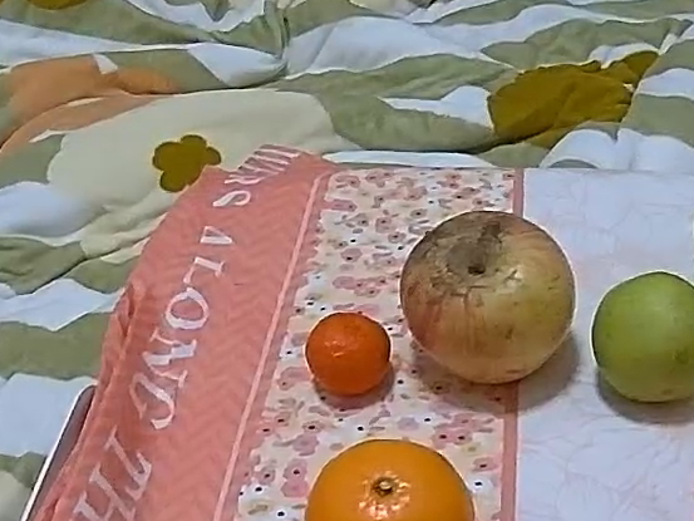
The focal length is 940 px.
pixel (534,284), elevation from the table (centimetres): 5.2
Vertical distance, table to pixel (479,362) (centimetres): 2.6
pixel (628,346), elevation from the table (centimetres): 3.3
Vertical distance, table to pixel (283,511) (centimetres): 0.0
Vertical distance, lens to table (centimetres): 28.8
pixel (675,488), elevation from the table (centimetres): 0.0
